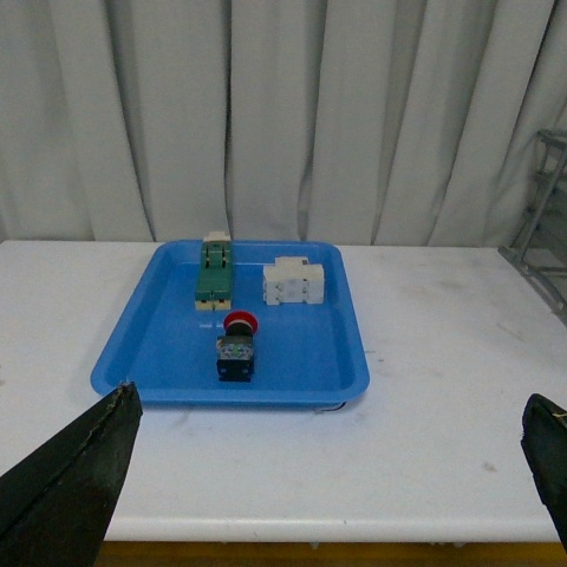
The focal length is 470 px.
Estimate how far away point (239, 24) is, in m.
0.561
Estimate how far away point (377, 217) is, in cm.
71.7
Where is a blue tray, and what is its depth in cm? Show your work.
Pixel: (157, 356)
Edges: (119, 319), (357, 327)
Size in the image = sqrt((357 - 119)^2 + (327 - 319)^2) = 238 px
True size: about 26.2 cm
Depth = focal length * true size / size in the image = 470 * 26.2 / 238 = 51.7 cm
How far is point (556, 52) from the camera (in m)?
0.579
